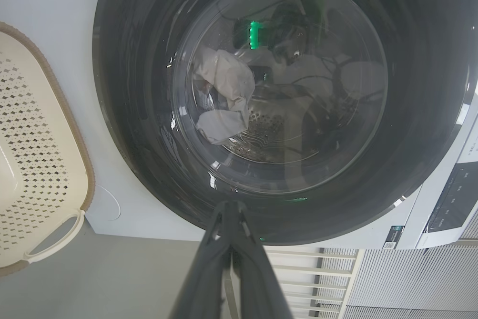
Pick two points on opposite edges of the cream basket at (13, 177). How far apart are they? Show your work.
True size ≈ 30.0 cm
Edge pixels: (13, 28), (13, 272)
Apparent size = 272 - 28 = 244 px
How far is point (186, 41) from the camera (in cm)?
29.7
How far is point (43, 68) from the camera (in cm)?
31.5
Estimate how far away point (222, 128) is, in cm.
39.0
